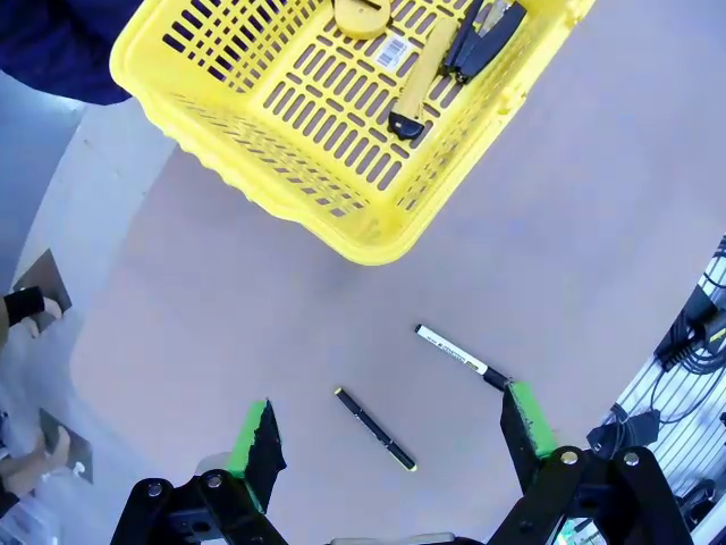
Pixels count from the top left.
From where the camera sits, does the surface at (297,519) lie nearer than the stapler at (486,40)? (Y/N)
N
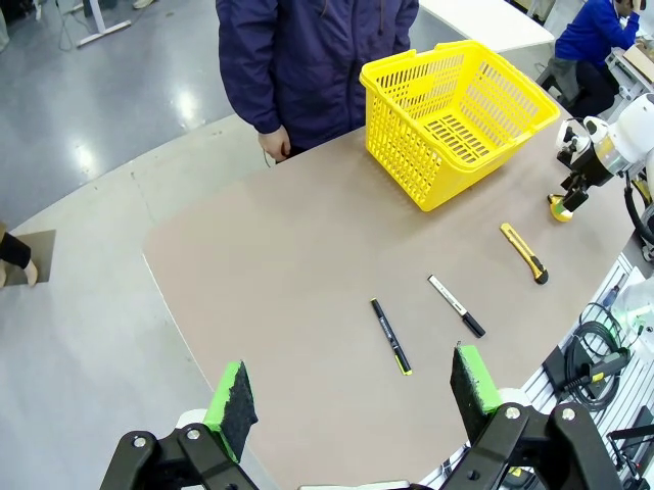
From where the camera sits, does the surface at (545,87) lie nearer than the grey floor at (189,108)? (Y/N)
N
